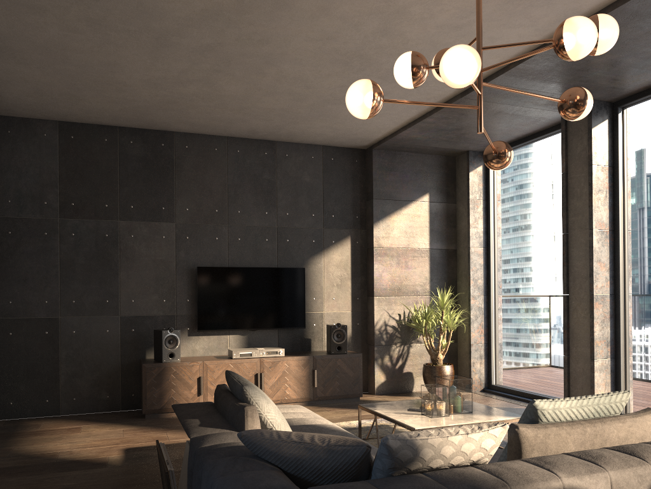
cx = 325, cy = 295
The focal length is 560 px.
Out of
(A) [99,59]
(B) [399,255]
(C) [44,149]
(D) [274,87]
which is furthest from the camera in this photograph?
(B) [399,255]

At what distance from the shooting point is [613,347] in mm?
5271

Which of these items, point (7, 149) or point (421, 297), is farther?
point (421, 297)

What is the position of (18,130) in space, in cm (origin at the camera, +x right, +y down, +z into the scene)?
(-311, -167, 569)

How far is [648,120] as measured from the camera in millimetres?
4982

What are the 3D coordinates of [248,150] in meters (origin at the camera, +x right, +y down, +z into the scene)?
(-0.89, -1.69, 6.53)

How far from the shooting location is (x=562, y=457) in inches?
82.0

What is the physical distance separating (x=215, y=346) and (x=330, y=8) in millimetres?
3890

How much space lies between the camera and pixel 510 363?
6.73 m

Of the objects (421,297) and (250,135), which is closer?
(250,135)

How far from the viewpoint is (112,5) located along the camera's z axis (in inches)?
140

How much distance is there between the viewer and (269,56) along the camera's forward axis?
4.33 m

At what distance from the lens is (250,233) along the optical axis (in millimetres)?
6531

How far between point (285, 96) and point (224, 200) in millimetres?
1649

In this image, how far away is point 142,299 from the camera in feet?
20.0

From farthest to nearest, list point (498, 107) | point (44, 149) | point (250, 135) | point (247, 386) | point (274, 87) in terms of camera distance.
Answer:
point (250, 135), point (44, 149), point (498, 107), point (274, 87), point (247, 386)

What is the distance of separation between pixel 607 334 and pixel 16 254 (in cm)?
583

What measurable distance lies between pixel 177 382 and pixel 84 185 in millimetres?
2292

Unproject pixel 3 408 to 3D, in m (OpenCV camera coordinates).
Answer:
(-3.23, 1.13, 5.63)

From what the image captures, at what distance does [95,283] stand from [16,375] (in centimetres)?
120

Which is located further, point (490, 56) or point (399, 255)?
point (399, 255)

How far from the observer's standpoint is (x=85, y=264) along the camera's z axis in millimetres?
5905

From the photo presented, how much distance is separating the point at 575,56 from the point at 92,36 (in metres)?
3.21
